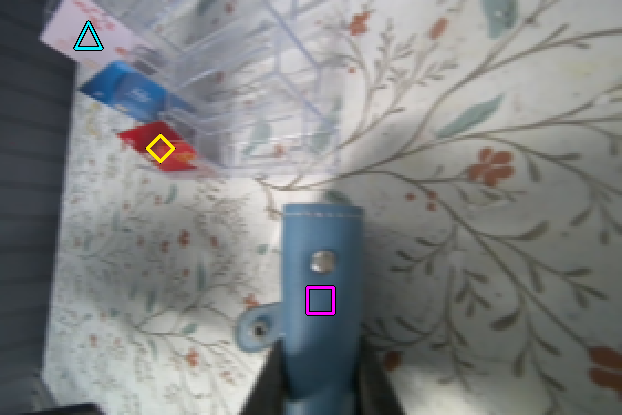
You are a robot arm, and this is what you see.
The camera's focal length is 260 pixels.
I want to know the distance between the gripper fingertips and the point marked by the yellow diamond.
about 203 mm
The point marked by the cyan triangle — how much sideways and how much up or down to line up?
left: 153 mm, up: 105 mm
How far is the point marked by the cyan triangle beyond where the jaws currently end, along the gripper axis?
about 140 mm
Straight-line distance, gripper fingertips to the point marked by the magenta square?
about 33 mm
